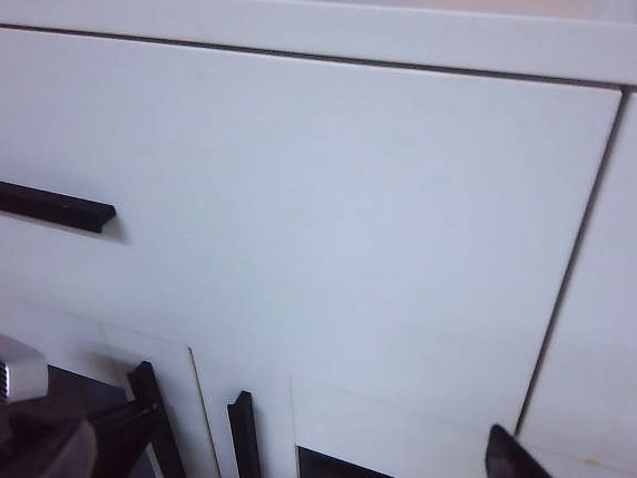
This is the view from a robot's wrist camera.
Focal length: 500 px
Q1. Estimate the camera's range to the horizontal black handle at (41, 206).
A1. Approximately 27.5 cm

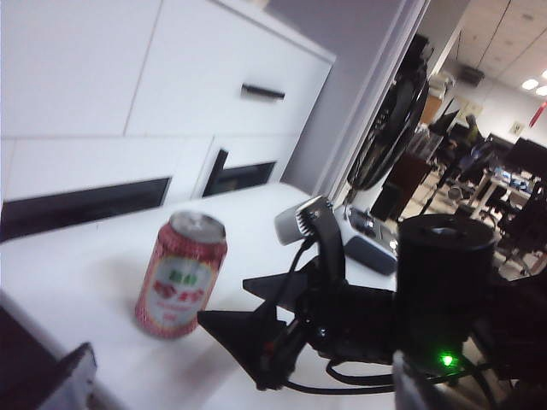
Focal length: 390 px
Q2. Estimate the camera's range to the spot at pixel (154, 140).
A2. Approximately 53.0 cm

